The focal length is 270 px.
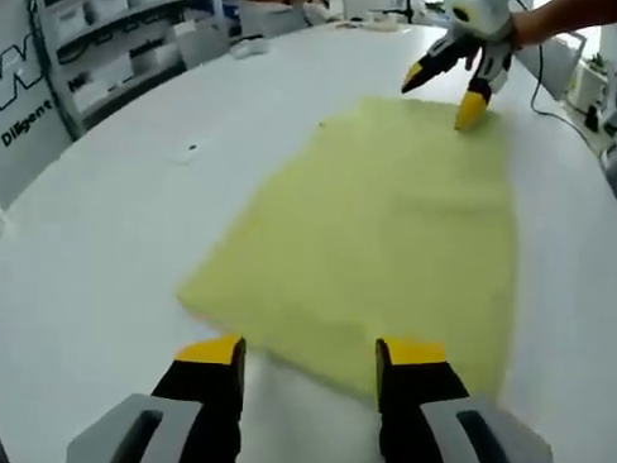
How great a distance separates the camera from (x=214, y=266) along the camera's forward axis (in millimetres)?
185

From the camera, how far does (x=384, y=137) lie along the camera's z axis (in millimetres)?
273

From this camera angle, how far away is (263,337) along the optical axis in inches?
5.84

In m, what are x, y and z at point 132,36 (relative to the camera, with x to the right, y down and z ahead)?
(-1.631, -1.770, 1.560)

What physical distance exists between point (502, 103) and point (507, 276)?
392 mm

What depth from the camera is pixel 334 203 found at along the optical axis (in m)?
0.21

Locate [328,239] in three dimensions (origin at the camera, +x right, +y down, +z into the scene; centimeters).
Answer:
(1.4, 0.6, 18.8)

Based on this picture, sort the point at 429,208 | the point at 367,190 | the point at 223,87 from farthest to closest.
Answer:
the point at 223,87, the point at 367,190, the point at 429,208

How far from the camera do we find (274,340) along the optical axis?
0.15 metres

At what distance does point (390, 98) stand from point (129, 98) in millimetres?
2363

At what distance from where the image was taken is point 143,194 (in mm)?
269

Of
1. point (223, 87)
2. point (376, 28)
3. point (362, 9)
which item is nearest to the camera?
point (223, 87)

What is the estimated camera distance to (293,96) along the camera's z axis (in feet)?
1.32

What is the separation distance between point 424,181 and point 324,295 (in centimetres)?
13.6

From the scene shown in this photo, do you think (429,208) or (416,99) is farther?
(416,99)

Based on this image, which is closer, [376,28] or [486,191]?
[486,191]

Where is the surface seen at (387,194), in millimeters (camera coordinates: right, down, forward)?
(64, -30, 211)

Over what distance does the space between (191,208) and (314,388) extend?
19.2 cm

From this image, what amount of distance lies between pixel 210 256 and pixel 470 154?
0.27 m

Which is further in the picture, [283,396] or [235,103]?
[235,103]

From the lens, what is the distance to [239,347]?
9.9cm

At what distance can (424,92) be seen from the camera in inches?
14.85

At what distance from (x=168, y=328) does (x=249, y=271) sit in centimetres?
7.1
